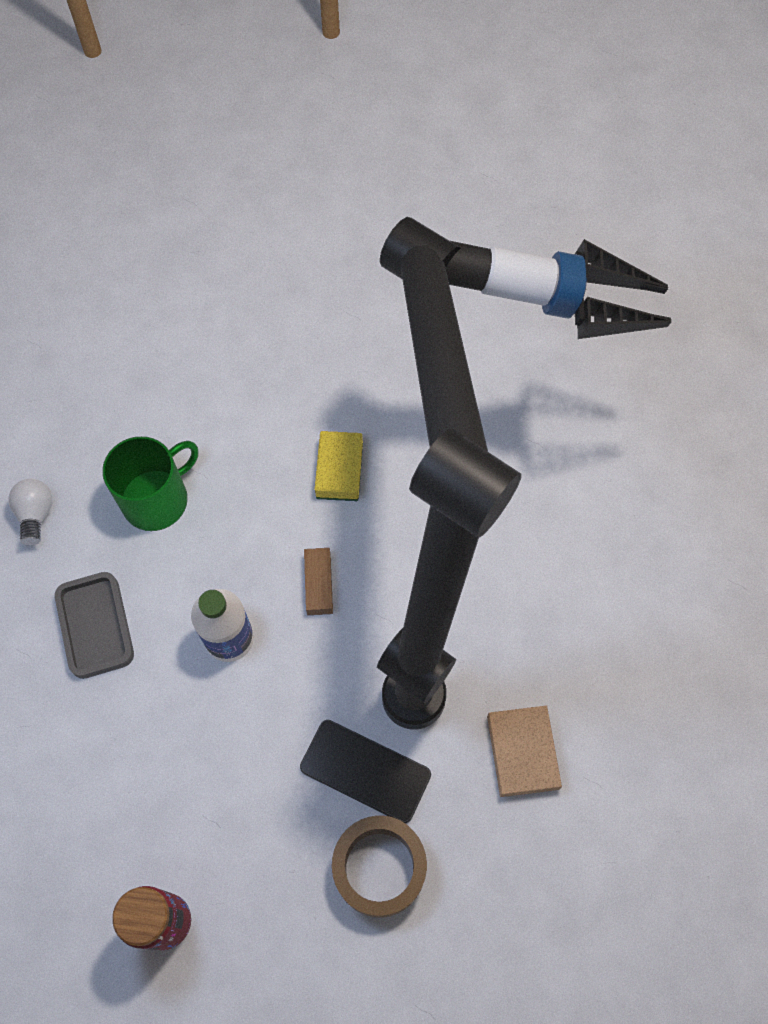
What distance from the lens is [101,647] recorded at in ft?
4.34

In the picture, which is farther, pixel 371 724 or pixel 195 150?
pixel 195 150

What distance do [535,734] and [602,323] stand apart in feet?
1.57

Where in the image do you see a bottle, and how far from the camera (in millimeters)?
[222,625], 1218 millimeters

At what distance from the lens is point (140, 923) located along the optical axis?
1075 mm

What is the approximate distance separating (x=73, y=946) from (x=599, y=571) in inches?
29.83

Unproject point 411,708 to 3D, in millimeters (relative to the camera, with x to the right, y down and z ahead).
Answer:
(32, 228, 1248)

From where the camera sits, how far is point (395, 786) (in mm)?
1250

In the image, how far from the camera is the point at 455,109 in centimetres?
165.8

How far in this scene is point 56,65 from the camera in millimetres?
1698

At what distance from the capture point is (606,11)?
1.74m

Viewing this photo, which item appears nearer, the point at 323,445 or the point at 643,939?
the point at 643,939

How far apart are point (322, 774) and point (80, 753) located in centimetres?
29.0

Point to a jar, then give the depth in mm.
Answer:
(151, 918), 1077 mm

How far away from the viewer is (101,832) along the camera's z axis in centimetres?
124.0

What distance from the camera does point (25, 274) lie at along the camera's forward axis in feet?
5.06

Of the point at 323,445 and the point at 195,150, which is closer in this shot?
the point at 323,445

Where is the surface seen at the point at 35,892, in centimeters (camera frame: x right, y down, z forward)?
(-39.4, 43.0, 121.5)

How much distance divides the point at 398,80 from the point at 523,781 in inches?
42.88
